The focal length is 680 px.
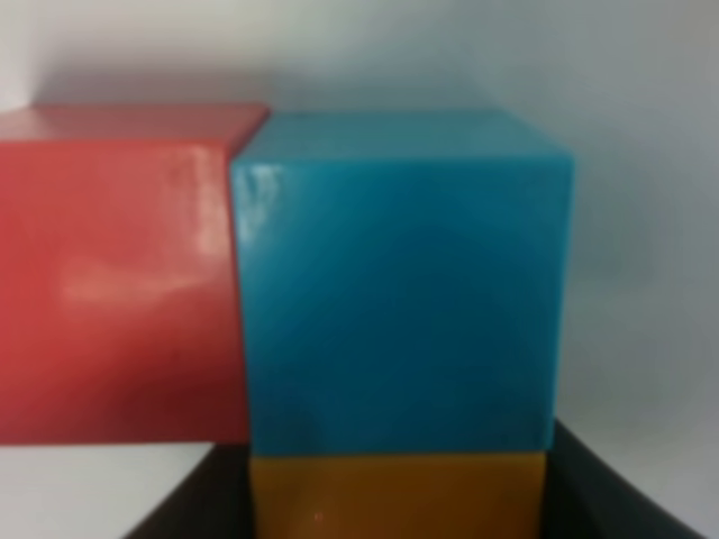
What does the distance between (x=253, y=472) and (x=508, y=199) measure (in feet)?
0.162

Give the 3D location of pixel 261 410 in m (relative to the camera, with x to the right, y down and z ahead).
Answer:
(-0.013, 0.018, 0.089)

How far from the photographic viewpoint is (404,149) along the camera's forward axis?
0.083 meters

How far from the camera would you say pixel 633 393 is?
0.445 feet

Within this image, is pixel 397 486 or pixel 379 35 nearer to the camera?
pixel 397 486

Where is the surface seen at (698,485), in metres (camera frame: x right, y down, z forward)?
(0.043, 0.027, 0.088)

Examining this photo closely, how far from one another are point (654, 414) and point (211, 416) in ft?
0.300

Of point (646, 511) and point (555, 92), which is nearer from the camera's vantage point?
point (646, 511)

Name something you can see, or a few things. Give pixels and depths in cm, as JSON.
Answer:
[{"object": "blue block", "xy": [403, 281], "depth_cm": 8.3}]

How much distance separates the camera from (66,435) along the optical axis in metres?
0.091

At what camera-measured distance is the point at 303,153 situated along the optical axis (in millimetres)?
82

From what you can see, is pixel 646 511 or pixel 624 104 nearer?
pixel 646 511

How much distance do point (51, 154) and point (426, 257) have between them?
0.045 m

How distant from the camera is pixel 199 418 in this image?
9.0 centimetres

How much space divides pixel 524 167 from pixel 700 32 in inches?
2.34

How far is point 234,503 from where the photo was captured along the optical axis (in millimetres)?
93

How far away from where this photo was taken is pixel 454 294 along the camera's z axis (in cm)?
8.3

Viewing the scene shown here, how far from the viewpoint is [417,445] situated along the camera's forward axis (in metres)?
0.090
